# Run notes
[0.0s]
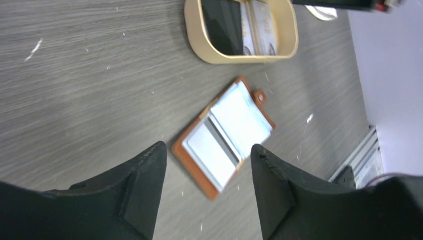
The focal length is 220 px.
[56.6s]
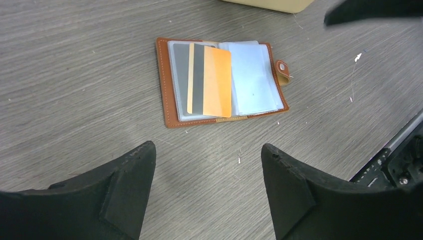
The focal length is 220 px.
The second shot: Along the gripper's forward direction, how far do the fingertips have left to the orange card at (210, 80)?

About 11.6 centimeters

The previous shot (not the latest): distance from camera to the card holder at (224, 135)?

About 30.1 centimeters

